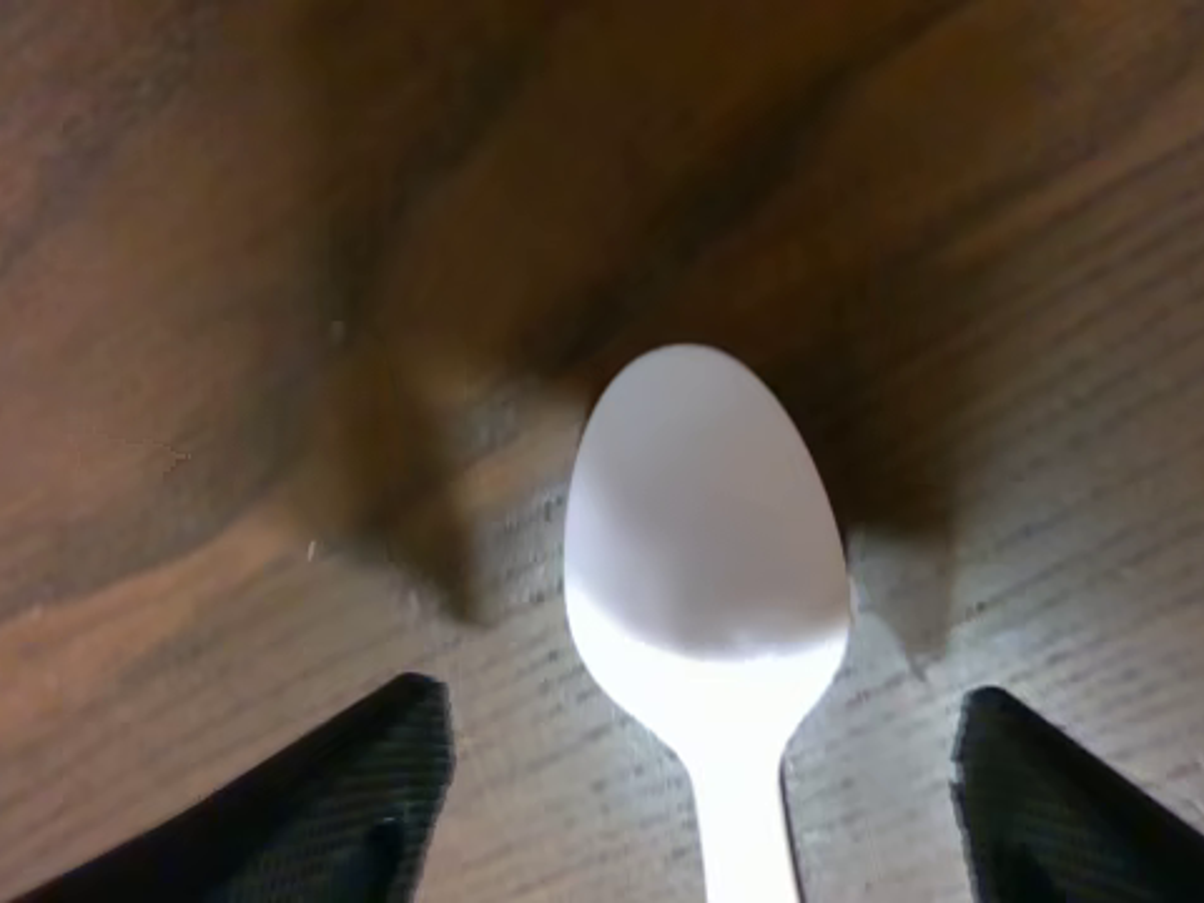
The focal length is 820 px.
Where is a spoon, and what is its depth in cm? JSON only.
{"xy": [708, 585], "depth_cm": 10.1}
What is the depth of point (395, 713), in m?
0.086
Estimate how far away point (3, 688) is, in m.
0.120
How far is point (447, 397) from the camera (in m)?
0.097
